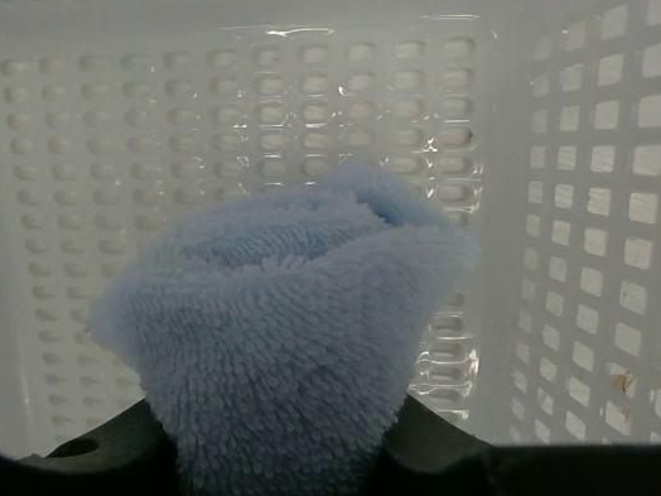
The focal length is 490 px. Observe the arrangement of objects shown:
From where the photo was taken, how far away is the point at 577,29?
12.3 cm

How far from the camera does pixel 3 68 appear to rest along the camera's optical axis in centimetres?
17.0

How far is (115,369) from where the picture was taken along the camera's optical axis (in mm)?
192

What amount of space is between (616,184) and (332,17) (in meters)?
0.099

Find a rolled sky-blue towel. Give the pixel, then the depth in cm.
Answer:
(288, 316), 7.7 cm

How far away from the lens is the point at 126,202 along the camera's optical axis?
0.583 feet

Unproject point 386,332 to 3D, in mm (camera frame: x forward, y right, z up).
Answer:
(84, 9, -14)

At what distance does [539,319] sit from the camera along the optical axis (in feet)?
0.485

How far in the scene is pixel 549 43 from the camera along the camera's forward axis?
136 millimetres

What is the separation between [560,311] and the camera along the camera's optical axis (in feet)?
0.450

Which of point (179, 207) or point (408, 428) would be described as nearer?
point (408, 428)

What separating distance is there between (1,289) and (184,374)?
0.153 m

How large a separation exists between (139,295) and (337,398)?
0.037 meters

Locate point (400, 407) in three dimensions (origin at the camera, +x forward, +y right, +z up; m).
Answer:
(0.087, 0.012, -0.028)

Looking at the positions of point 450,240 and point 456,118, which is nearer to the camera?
point 450,240

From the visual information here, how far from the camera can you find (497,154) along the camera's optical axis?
162mm

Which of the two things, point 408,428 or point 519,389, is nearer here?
point 408,428

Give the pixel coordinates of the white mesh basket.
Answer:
[611, 203]

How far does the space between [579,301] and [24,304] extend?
0.196 m
